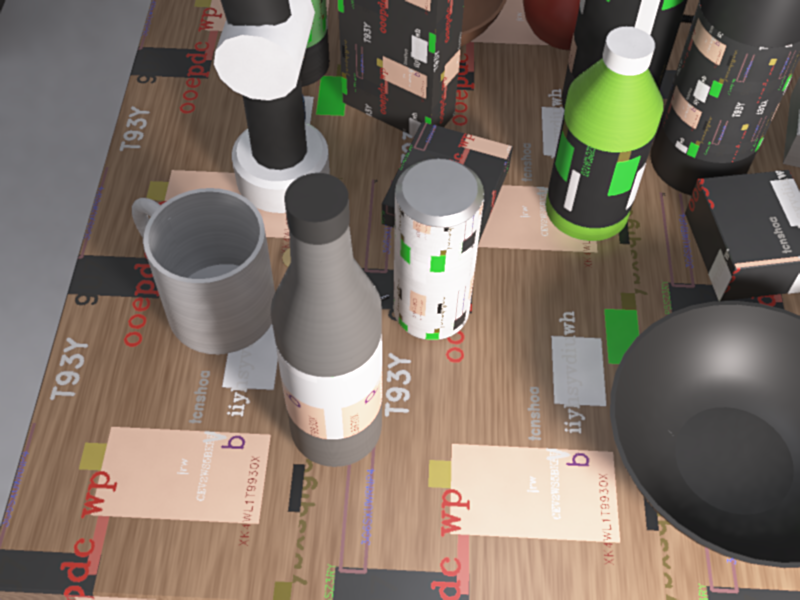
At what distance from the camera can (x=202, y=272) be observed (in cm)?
71.5

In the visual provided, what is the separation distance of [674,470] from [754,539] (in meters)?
0.062

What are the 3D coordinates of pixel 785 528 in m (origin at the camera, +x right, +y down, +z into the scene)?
(0.235, 0.139, 0.607)

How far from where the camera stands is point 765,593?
1.947ft

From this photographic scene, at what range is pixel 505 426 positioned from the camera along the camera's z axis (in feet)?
2.144

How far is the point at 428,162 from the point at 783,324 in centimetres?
25.5

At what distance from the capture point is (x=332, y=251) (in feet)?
1.557

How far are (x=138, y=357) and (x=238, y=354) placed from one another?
2.68 inches

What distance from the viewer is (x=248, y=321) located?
0.663 meters

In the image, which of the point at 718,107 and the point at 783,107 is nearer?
the point at 718,107

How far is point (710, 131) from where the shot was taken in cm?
71.0

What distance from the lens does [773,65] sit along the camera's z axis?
0.655 metres

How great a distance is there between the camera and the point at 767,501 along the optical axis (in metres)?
0.622

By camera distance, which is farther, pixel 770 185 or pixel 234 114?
pixel 234 114

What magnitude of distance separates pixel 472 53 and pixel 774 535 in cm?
46.4

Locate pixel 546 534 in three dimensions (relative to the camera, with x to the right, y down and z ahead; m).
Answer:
(0.090, 0.144, 0.612)

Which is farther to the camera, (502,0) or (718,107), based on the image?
(502,0)
